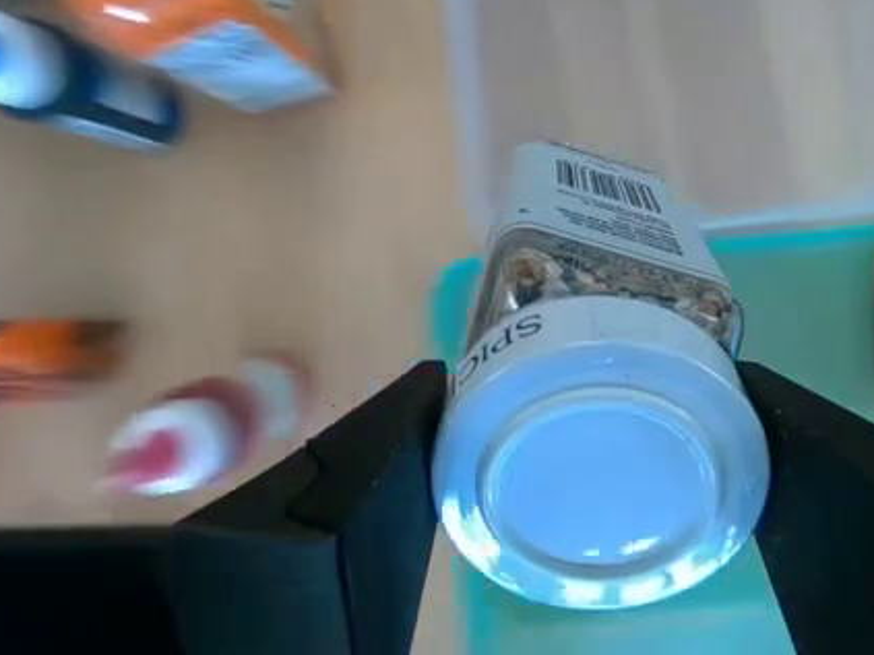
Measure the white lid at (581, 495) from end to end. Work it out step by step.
True size ~ 4.4 cm
Edges: (515, 590), (700, 328)
Apparent size = sqrt((700 - 515)**2 + (590 - 328)**2) = 321 px
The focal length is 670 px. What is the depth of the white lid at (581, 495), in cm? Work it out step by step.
Distance = focal length * true size / apparent size = 670 * 4.4 / 321 = 9.2 cm
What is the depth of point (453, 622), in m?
0.310
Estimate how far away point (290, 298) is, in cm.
30.3
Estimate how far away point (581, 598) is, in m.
0.093
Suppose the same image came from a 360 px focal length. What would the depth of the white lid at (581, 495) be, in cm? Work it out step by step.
Distance = focal length * true size / apparent size = 360 * 4.4 / 321 = 4.9 cm
